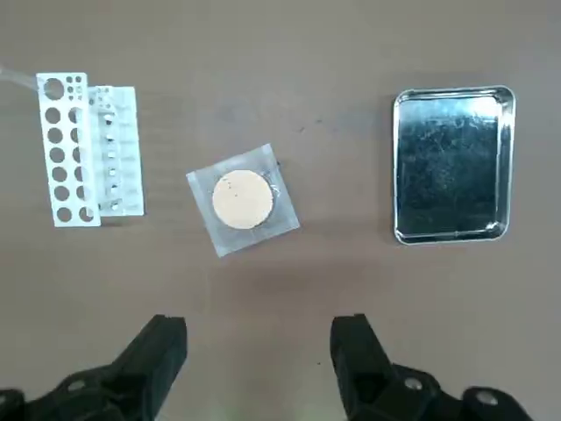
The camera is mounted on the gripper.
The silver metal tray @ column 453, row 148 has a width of 0.202 metres.
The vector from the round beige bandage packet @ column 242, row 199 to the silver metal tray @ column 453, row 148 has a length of 0.384 metres.
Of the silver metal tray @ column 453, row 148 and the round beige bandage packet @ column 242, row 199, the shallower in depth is the round beige bandage packet.
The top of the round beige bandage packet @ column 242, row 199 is 0.128 metres above the work surface.
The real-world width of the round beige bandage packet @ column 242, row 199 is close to 0.082 metres.
